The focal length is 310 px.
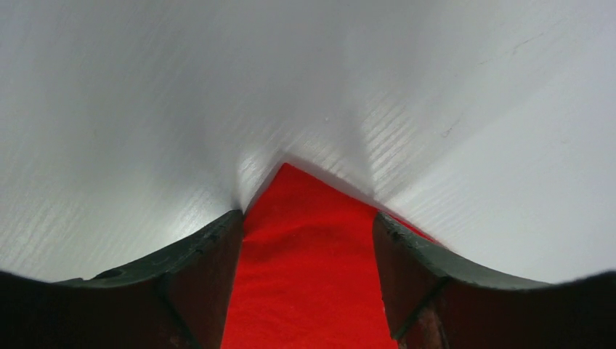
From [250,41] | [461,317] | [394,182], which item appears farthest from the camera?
[394,182]

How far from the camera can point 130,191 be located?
13.6 cm

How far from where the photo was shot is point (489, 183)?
0.152 meters

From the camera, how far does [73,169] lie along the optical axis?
127 millimetres

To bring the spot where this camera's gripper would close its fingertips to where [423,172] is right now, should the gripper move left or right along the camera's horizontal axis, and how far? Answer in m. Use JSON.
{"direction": "right", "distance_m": 0.055}

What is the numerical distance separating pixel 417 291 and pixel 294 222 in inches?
3.09

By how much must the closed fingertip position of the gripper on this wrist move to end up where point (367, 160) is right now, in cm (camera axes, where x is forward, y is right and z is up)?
(-1.2, 2.8, 2.6)

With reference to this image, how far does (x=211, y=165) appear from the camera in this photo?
5.17 inches

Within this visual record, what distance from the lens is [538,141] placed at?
13.8 centimetres

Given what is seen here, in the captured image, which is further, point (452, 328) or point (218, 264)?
point (218, 264)

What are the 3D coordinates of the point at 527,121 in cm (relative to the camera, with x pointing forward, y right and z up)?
(13.1, 9.2, 2.4)

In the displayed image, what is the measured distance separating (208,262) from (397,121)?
89 mm

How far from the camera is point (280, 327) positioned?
0.204 metres

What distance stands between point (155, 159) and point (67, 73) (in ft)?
0.134

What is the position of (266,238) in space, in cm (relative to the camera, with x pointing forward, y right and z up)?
(15.8, -2.2, -3.0)

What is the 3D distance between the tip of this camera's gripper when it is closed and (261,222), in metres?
0.022

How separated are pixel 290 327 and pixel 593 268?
8.12 inches

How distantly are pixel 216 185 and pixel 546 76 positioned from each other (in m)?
0.141

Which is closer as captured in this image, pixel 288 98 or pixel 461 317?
pixel 461 317

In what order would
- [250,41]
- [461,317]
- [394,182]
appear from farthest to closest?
[394,182] → [250,41] → [461,317]

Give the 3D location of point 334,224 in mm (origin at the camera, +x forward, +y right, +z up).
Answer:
(157, 12, -23)

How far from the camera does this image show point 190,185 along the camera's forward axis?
5.38 inches

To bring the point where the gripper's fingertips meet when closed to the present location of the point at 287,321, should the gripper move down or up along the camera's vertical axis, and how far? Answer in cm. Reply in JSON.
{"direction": "down", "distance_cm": 7.4}

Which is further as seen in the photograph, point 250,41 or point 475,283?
point 250,41

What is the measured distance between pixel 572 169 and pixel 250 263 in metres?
0.169

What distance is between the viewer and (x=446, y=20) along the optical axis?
0.342 feet

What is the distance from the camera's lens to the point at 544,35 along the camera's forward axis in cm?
11.0
